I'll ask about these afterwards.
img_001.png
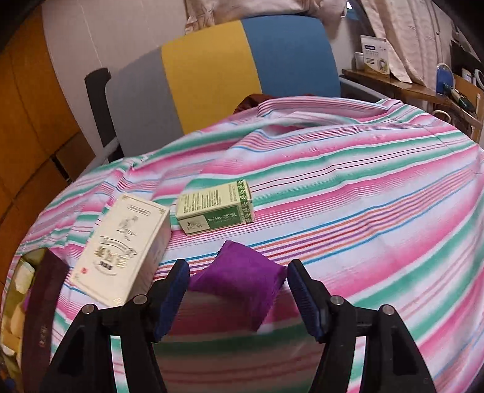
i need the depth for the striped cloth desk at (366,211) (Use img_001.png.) It's 0.16 m away.
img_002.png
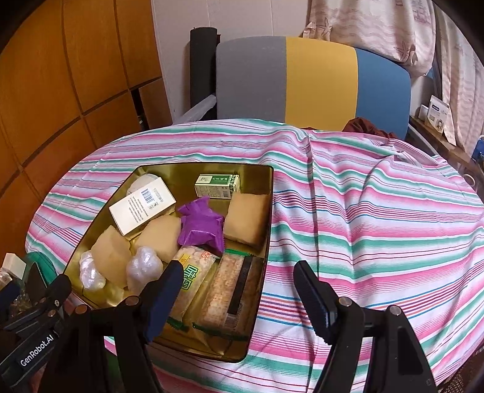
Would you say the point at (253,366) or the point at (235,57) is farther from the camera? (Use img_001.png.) It would be the point at (235,57).
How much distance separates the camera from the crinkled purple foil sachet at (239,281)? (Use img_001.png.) Maybe 0.11 m.
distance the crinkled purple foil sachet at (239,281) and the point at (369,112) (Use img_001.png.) Best guess: 0.49 m.
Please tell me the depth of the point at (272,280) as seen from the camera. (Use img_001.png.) I'd say 0.11 m.
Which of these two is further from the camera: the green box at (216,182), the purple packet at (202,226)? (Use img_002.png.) The green box, I'd say.
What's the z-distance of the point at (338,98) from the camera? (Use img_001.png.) 0.33 m.
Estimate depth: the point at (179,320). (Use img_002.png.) The point at (179,320) sits about 0.16 m away.
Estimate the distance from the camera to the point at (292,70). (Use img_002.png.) Somewhere near 0.77 m.
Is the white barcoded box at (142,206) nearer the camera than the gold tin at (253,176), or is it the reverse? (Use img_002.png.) The white barcoded box sits closer.
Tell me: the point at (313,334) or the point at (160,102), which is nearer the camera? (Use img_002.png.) The point at (313,334) is closer.
